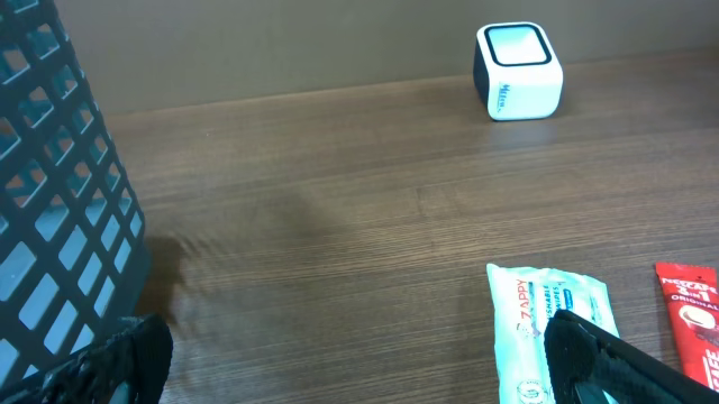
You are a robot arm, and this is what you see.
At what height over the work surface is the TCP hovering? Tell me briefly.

The tips are 14.8 cm up.

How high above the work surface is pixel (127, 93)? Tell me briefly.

Its height is 2.7 cm.

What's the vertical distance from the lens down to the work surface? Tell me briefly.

The camera is at 23.4 cm.

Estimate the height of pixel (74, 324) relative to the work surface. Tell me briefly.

It's 6.7 cm up.

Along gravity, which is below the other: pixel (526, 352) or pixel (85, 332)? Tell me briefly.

Pixel (526, 352) is lower.

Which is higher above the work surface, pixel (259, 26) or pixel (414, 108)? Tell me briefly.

It's pixel (259, 26).

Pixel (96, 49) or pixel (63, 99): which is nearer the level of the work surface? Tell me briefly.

It's pixel (96, 49).

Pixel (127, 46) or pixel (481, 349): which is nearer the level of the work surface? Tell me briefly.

Pixel (481, 349) is lower.

